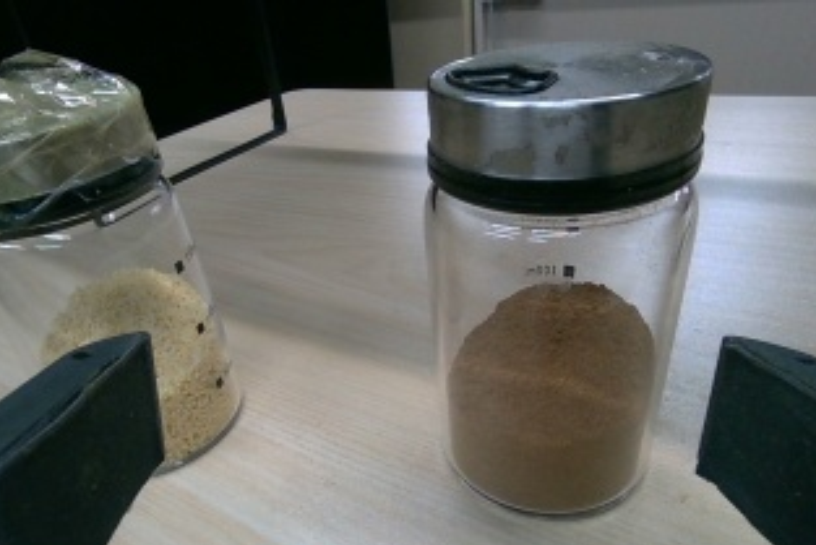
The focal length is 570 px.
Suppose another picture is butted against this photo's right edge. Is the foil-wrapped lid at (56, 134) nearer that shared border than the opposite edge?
No
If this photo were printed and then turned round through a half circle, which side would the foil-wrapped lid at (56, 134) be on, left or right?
Right
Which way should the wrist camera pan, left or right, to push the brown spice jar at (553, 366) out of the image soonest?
Left
